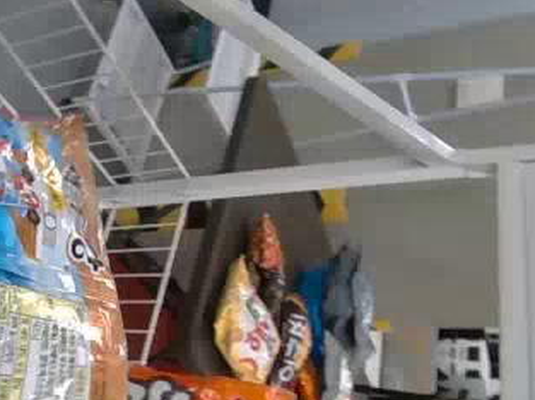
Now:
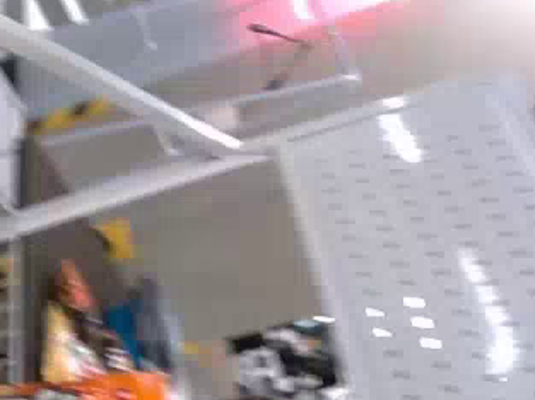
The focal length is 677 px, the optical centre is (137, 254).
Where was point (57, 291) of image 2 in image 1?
[251, 245]
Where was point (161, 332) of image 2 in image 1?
[354, 308]
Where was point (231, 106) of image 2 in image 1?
[501, 78]
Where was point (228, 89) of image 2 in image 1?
[501, 59]
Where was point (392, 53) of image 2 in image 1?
out of view
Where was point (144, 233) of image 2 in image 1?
[364, 199]
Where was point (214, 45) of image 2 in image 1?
[499, 1]
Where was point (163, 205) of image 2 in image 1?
hidden
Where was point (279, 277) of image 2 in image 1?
hidden
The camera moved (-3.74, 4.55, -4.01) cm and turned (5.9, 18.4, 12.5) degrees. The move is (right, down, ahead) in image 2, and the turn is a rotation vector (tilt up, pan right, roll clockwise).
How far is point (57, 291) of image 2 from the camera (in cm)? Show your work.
Match in image 1: (251, 245)
Lens distortion: small
Corrected for the turn = (251, 245) rotated by (-5.9, -18.4, -12.5) degrees = (36, 314)
Parallax in y = 314 - 291 = 23 px
Pixels from centre = 314 - 254 = 60 px
Depth = (focal length * move down - pixels from centre * move ahead) / parallax = (677 * 4.55 - 60 * (-4.01)) / 23 = (3080.35 - (-240.6)) / 23 = 3320.95 / 23 = 144.4 cm
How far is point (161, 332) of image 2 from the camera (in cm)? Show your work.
Match in image 1: (354, 308)
Lens distortion: small
Corrected for the turn = (354, 308) rotated by (-5.9, -18.4, -12.5) degrees = (146, 351)
Parallax in y = 351 - 332 = 19 px
Pixels from centre = 351 - 254 = 97 px
Depth = (focal length * move down - pixels from centre * move ahead) / parallax = (677 * 4.55 - 97 * (-4.01)) / 19 = (3080.35 - (-388.97)) / 19 = 3469.32 / 19 = 182.6 cm
